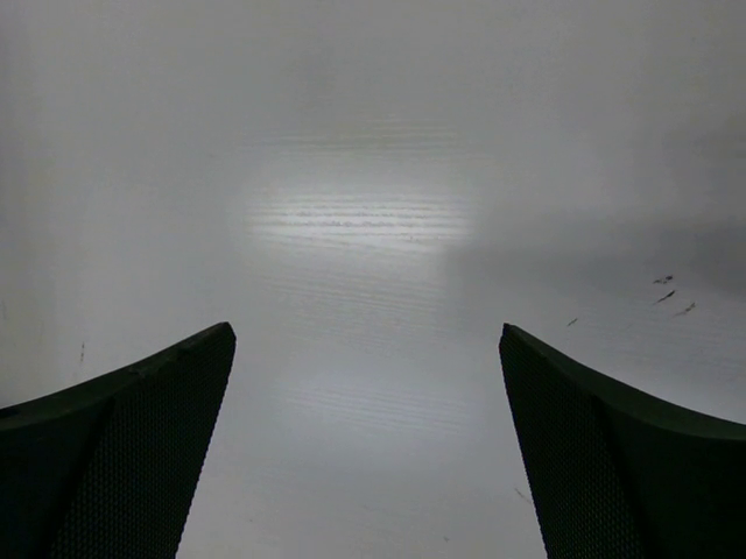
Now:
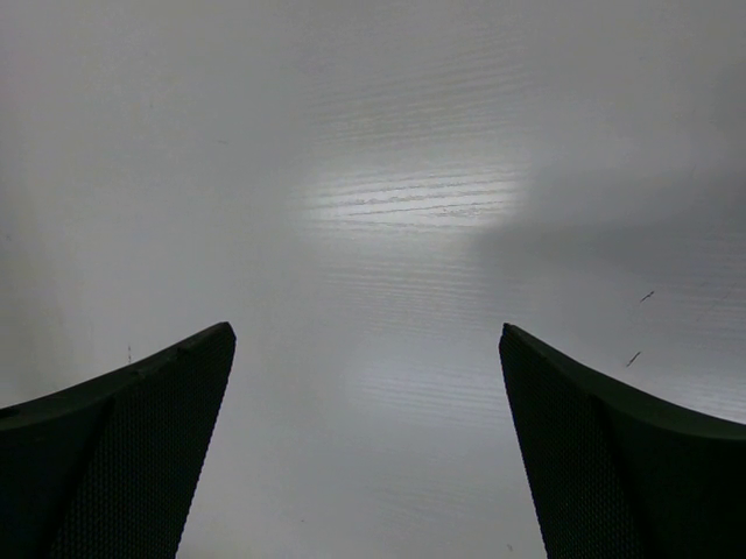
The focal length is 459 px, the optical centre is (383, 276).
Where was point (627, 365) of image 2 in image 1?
hidden
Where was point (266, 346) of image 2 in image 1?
hidden
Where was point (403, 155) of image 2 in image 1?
[379, 186]
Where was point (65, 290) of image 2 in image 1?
[15, 286]
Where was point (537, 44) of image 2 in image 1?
[499, 107]
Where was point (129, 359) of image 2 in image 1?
[82, 359]
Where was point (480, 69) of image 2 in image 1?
[451, 121]
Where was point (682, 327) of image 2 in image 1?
[600, 348]
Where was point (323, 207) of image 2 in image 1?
[300, 226]
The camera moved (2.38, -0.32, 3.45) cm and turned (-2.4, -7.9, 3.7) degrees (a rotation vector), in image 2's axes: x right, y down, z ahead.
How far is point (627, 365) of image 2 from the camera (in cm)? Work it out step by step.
In image 1: hidden, so can't triangulate
Depth ≈ 25.5 cm
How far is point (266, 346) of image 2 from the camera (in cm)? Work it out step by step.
In image 1: hidden, so can't triangulate
Depth ≈ 36.2 cm
